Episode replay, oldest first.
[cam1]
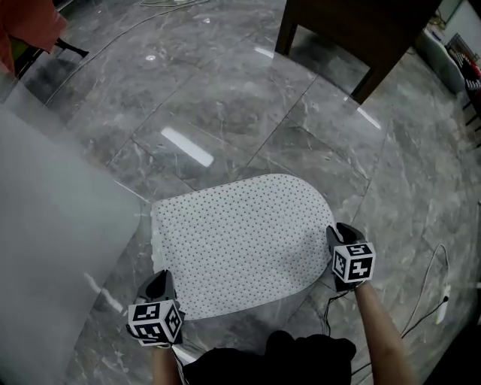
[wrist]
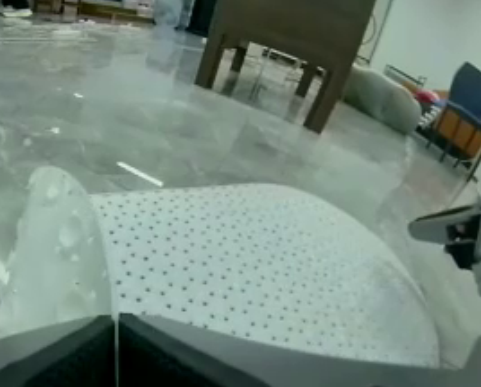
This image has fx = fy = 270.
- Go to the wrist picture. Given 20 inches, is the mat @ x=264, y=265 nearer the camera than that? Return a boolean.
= true
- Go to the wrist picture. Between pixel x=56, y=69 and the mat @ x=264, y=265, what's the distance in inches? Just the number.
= 30.0
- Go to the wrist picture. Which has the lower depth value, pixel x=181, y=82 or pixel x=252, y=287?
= pixel x=252, y=287
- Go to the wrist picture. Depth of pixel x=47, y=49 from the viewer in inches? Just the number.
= 31.1
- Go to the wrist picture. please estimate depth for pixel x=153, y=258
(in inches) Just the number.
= 9.8
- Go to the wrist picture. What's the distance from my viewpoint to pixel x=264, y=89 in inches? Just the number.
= 53.4
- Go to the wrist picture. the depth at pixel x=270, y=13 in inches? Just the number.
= 31.3
